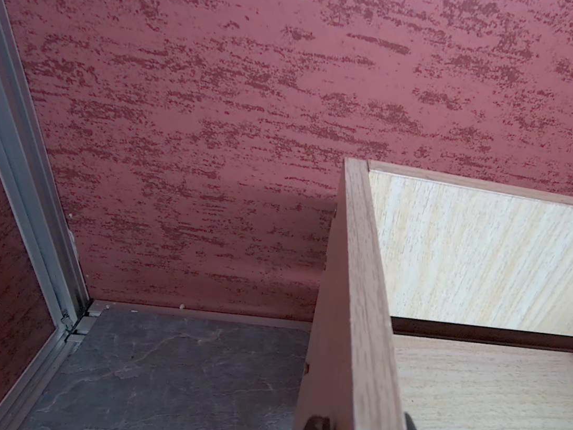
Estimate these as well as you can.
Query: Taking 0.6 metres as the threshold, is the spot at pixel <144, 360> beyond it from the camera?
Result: no
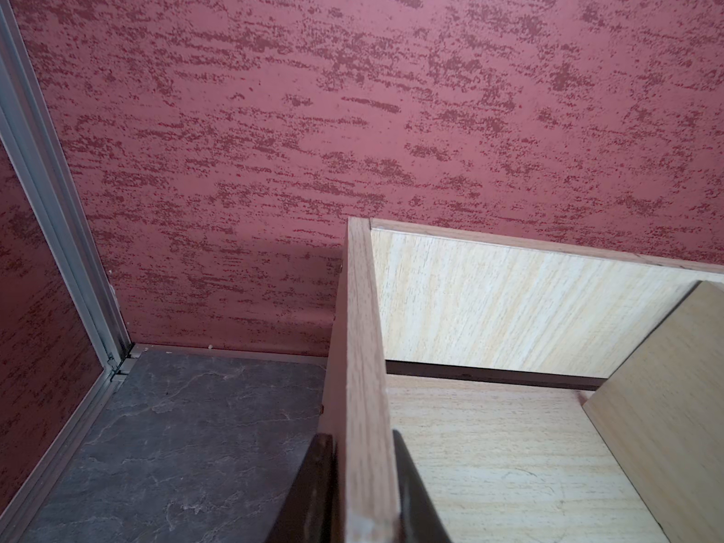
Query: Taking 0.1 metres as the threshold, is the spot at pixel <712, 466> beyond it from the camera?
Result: yes
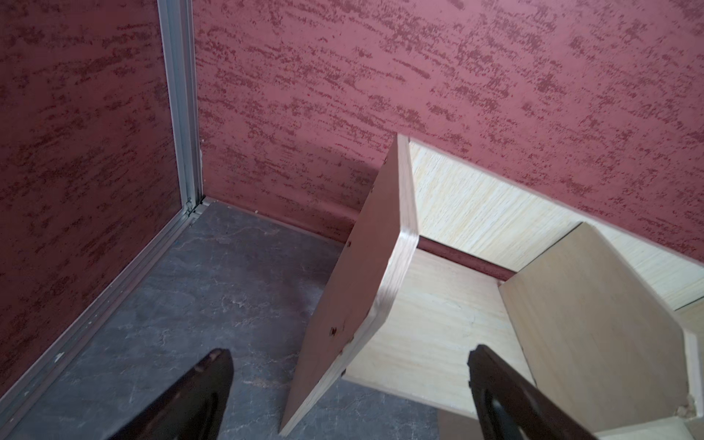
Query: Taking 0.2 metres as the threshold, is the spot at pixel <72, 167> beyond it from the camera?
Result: yes
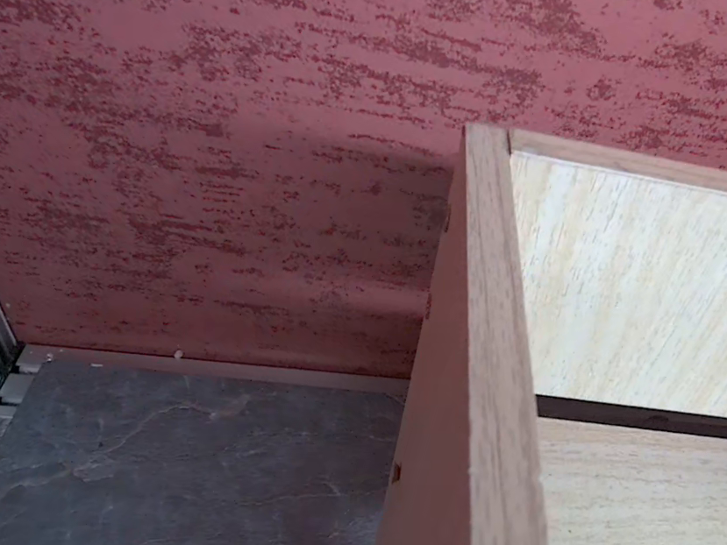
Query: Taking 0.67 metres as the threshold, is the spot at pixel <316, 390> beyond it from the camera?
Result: no
